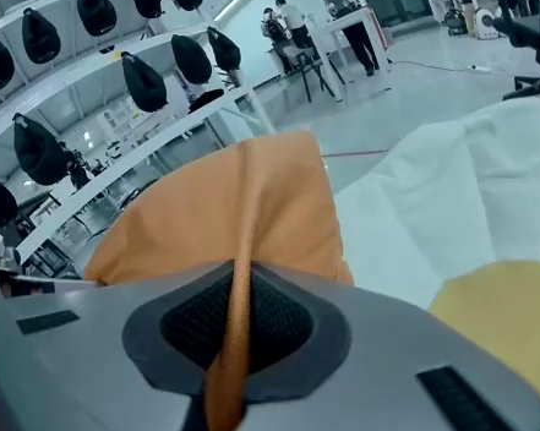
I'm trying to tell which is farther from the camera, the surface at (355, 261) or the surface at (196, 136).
surface at (196, 136)

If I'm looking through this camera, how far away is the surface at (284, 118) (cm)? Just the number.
210.3

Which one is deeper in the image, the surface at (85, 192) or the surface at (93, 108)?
surface at (93, 108)

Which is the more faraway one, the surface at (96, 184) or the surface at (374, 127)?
surface at (374, 127)

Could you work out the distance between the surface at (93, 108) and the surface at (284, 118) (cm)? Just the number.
199.8

